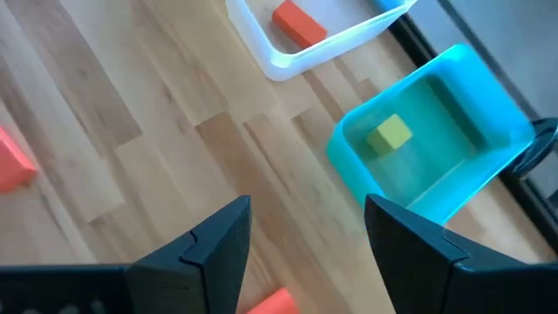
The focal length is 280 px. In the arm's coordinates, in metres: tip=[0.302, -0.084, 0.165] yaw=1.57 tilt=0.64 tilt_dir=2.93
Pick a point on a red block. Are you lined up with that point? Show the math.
Red block: pixel (18, 170)
Going straight down, the gripper lands at: (266, 222)
Offset right in the image ~ -0.213 m
Offset up in the image ~ 0.039 m
Image right, in the arm's axes = (cos(yaw), sin(yaw)) = (cos(1.57), sin(1.57)) = (0.001, 1.000)
Image up, in the arm's axes = (-sin(yaw), cos(yaw)) = (-1.000, 0.001)
Move = offset right * image right + offset up * image up = -0.213 * (0.001, 1.000) + 0.039 * (-1.000, 0.001) = (-0.039, -0.213) m
Goal = tip + move = (0.302, -0.084) + (-0.039, -0.213) = (0.263, -0.297) m
Length of the move = sqrt((-0.039)**2 + (-0.213)**2) = 0.217 m
Lined up (within 0.02 m)? 0.217 >= 0.02, so no
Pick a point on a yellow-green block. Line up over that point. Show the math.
Yellow-green block: pixel (390, 135)
Going straight down, the gripper lands at: (266, 222)
Offset right in the image ~ 0.124 m
Offset up in the image ~ 0.089 m
Image right, in the arm's axes = (cos(yaw), sin(yaw)) = (cos(1.57), sin(1.57)) = (0.001, 1.000)
Image up, in the arm's axes = (-sin(yaw), cos(yaw)) = (-1.000, 0.001)
Move = offset right * image right + offset up * image up = 0.124 * (0.001, 1.000) + 0.089 * (-1.000, 0.001) = (-0.089, 0.124) m
Goal = tip + move = (0.302, -0.084) + (-0.089, 0.124) = (0.213, 0.040) m
Length of the move = sqrt((-0.089)**2 + 0.124**2) = 0.153 m
Already lined up (within 0.02 m)? 0.153 >= 0.02, so no
